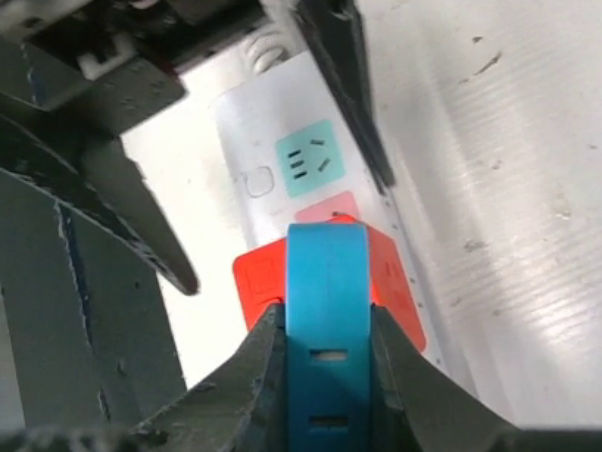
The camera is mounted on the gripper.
The real-world distance between the spot at pixel (167, 358) and the spot at pixel (545, 96) is approximately 26.1cm.
The real-world distance between the spot at pixel (106, 167) and the spot at pixel (144, 5) is approximately 6.4cm.
Weighing the spot at pixel (144, 5) against the spot at pixel (315, 301) for camera distance, the nearer is the spot at pixel (315, 301).
The spot at pixel (315, 301) and the spot at pixel (487, 332) are 20.8cm apart.
The camera sees the spot at pixel (305, 376) at a depth of 12.3cm.
